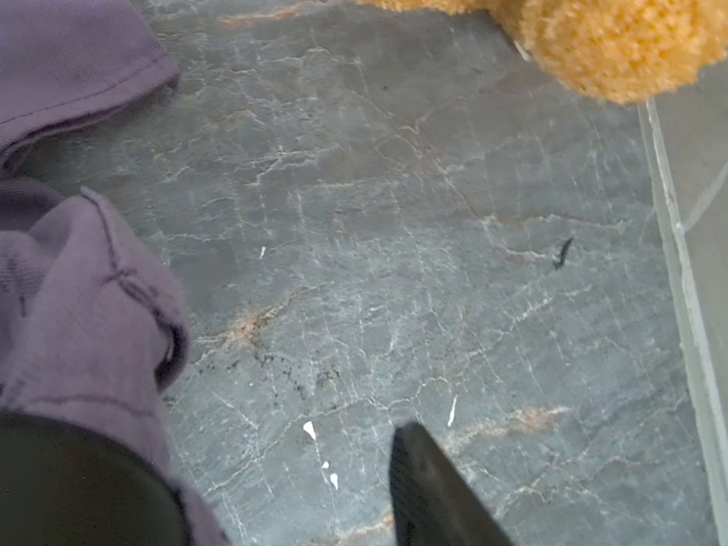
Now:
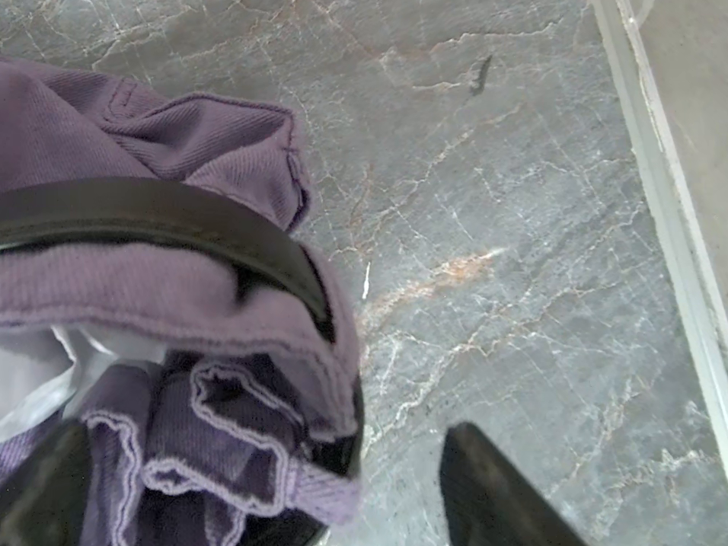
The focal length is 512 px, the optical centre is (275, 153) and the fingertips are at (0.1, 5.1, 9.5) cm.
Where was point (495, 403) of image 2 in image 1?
out of view
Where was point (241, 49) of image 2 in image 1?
[374, 189]
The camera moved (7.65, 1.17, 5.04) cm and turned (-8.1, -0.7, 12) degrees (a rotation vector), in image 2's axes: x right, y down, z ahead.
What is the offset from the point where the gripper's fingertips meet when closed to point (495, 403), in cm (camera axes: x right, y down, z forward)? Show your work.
Match in image 1: out of view, so can't triangulate
Depth: about 23.2 cm
Right of the camera: about 10.0 cm
Down from the camera: about 10.6 cm
From the fingertips = (right, down, depth) - fingertips = (10.0, 10.6, 23.2) - (0.1, 5.1, 9.5) = (9.9, 5.5, 13.7) cm
Would the fingertips close on that exact spot? no
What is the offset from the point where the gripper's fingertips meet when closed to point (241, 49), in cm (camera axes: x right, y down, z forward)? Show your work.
Match in image 1: (374, 189)
Lens distortion: small
With the camera's turn undone = (374, 189) rotated by (8.1, 0.7, -12) degrees = (379, 95)
Parallax in x = 379 - 241 = 138 px
Pixels from centre = 379 - 275 = 104 px
Depth = (focal length * move right - pixels from centre * move ahead) / parallax = (512 * 7.65 - 104 * 5.04) / 138 = (3916.8 - 524.16) / 138 = 3392.64 / 138 = 24.6 cm
Right of the camera: about -1.6 cm
Down from the camera: about -4.6 cm
From the fingertips = (right, down, depth) - fingertips = (-1.6, -4.6, 24.6) - (0.1, 5.1, 9.5) = (-1.7, -9.7, 15.1) cm
Would the fingertips close on that exact spot? no
